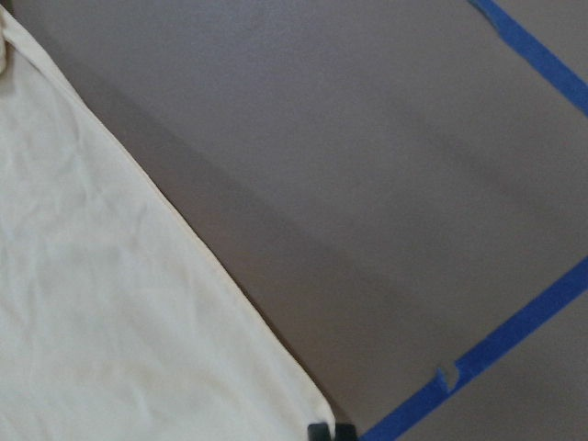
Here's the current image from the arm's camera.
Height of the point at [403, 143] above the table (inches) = 0.0
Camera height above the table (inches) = 8.1
